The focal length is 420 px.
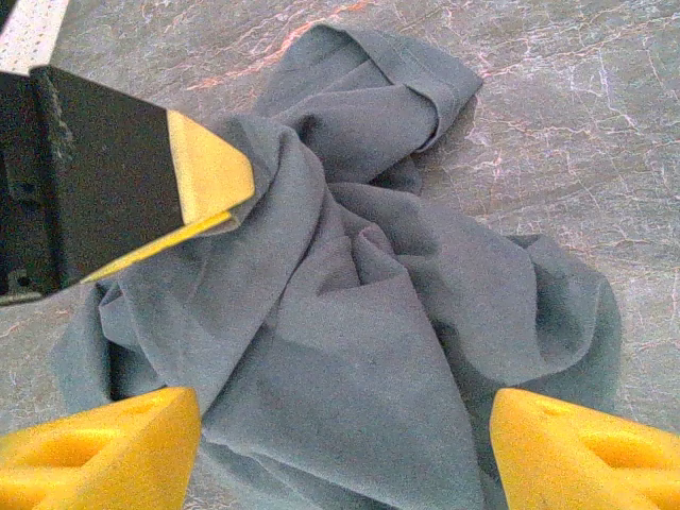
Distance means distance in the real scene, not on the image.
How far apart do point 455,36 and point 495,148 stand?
0.089 meters

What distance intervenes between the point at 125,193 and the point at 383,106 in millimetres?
160

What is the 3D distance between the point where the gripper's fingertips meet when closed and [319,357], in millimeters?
69

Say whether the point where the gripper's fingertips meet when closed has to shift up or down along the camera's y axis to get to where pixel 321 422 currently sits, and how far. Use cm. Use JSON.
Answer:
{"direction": "down", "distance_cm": 3.0}

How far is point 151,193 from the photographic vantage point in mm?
122

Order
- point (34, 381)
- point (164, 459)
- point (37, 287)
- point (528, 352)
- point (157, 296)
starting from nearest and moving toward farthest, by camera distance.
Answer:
point (164, 459), point (37, 287), point (528, 352), point (157, 296), point (34, 381)

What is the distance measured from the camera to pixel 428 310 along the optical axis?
0.171 m

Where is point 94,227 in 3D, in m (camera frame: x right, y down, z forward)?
(-0.068, -0.006, 0.112)

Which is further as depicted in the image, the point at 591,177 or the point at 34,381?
the point at 34,381

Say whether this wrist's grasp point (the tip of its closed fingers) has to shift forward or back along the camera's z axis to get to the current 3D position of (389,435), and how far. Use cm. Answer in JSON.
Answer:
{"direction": "forward", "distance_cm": 5.5}

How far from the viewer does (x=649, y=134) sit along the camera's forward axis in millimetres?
220

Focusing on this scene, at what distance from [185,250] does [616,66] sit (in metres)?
0.254

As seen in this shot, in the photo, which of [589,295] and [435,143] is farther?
[435,143]

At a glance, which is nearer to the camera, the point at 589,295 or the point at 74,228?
the point at 74,228

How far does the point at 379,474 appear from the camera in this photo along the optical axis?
0.487ft

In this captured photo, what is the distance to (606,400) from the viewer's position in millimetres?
186

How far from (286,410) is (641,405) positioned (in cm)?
16.5

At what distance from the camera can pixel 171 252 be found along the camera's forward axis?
0.602ft

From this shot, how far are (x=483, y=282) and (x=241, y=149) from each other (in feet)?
0.362

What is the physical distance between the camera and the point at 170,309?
183 mm

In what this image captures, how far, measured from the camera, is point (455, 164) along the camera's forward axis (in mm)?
255

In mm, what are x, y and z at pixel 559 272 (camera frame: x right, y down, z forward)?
(92, 9, 177)

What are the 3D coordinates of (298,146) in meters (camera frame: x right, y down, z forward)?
(-0.018, -0.042, 0.166)

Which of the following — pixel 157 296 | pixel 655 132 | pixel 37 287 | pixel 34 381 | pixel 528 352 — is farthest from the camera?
pixel 34 381

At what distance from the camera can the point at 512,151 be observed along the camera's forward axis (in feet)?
0.800

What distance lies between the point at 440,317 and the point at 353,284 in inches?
1.49

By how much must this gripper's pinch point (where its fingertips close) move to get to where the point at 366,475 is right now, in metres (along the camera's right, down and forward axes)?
(0.008, 0.046, 0.057)
